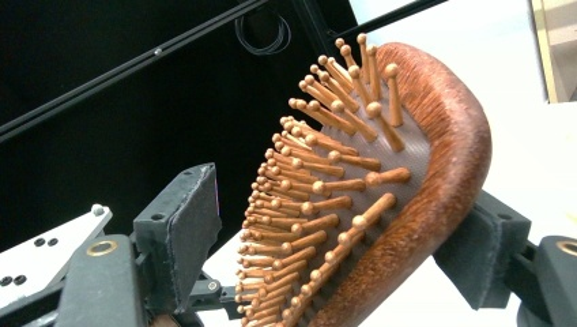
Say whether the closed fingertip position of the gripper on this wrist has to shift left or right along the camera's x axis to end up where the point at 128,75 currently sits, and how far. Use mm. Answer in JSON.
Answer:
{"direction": "left", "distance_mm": 597}

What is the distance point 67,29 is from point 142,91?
11.72 inches

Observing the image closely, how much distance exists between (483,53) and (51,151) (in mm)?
1716

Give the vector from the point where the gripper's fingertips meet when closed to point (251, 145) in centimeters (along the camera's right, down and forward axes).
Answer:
(-18.7, -9.3, 132.7)

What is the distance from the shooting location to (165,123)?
1.21m

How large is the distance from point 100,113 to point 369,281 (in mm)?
1235

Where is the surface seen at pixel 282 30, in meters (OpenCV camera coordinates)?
(-0.026, -0.646, 1.442)

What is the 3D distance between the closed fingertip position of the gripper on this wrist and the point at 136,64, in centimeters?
118.3

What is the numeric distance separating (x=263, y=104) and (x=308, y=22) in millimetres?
437

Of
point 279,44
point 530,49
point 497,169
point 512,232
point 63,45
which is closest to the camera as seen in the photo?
point 512,232

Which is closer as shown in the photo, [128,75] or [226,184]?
[128,75]

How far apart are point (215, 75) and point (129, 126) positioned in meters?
0.42

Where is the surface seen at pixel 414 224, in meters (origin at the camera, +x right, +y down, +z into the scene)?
(0.026, 0.013, 0.061)

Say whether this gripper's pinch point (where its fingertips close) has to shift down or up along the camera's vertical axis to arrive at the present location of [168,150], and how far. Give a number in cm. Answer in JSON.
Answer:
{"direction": "up", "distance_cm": 5.8}

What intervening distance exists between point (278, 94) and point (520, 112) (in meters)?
1.18

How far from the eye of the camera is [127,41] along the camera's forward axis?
1096 mm

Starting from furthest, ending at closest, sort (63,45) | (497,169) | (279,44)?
(279,44), (63,45), (497,169)

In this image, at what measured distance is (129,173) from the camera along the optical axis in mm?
1155

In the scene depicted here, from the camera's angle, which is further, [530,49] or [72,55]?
[530,49]

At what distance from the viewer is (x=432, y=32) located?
133.1 cm

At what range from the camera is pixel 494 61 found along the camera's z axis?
4.052ft

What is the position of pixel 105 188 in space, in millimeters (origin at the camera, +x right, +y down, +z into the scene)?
(-693, 98, 1119)

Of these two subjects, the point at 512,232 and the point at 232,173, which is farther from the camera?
the point at 232,173

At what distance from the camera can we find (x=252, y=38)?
140.7cm

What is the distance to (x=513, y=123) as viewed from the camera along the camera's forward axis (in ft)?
1.25

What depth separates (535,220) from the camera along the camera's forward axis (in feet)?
0.84

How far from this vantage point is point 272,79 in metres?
1.47
